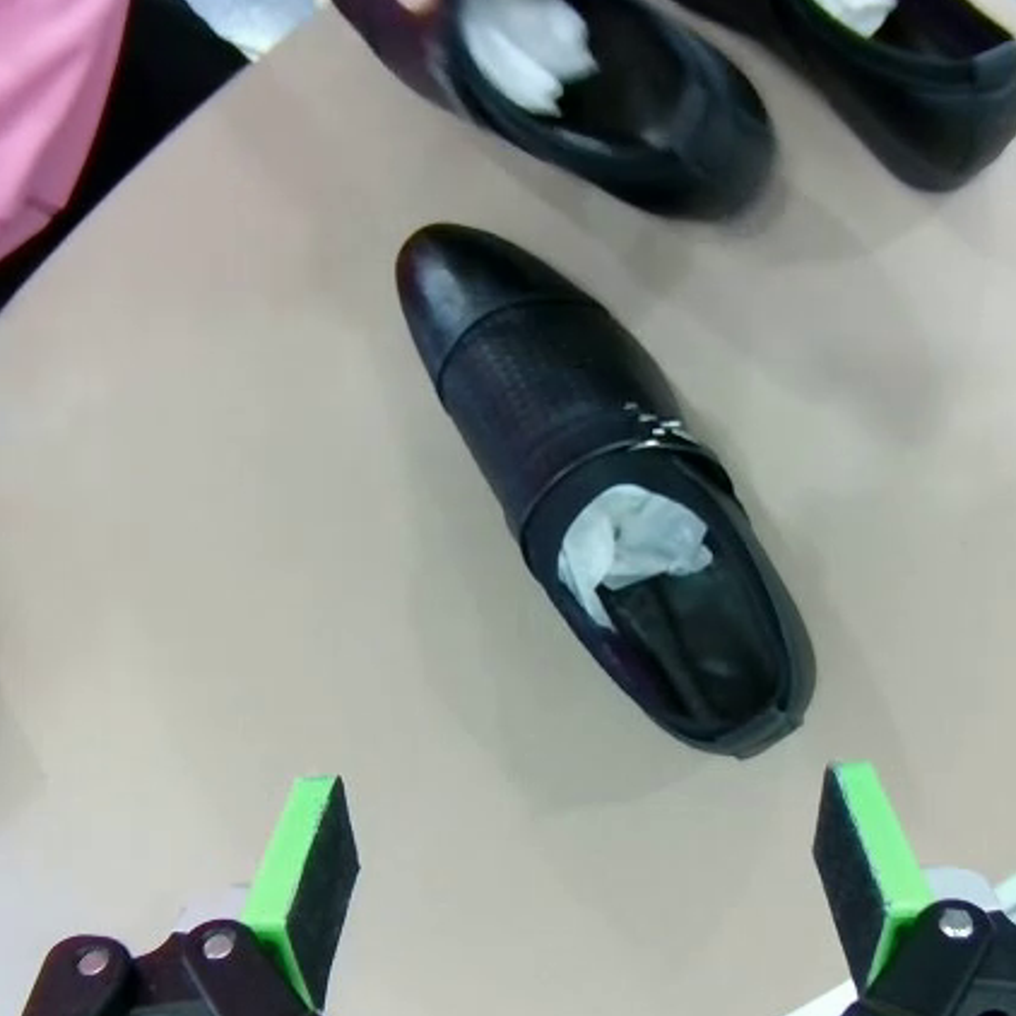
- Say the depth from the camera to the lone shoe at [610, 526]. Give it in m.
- ~0.322 m
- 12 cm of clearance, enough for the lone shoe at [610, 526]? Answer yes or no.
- yes
